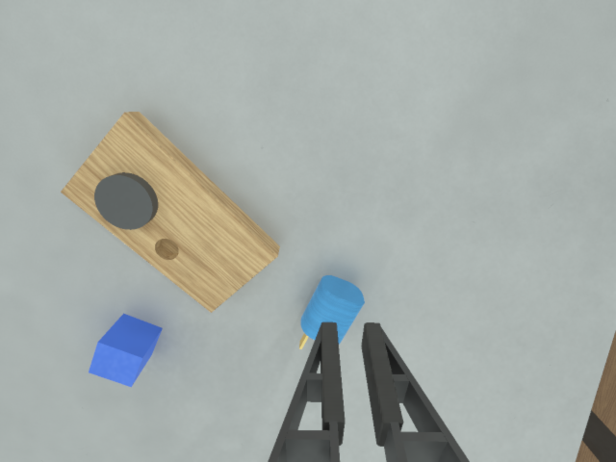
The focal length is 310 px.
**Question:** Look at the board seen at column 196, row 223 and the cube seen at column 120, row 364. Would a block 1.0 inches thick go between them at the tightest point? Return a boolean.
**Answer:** true

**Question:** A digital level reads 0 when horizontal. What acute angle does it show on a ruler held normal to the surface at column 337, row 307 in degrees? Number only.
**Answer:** 89

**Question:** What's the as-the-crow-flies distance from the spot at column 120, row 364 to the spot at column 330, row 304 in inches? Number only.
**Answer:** 5.0

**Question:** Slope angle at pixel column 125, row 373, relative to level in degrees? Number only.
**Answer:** 0

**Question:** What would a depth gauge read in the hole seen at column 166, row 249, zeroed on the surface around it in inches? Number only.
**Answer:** 0.3

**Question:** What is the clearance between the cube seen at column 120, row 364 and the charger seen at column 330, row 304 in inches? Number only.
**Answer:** 3.5

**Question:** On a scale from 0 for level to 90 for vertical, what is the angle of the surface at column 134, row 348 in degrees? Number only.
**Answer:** 89

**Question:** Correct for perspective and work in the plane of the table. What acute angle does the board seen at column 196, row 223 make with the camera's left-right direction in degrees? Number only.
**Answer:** 48

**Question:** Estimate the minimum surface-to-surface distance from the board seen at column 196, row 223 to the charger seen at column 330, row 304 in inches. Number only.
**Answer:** 1.1

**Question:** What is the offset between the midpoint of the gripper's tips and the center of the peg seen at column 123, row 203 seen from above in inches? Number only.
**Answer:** 4.6

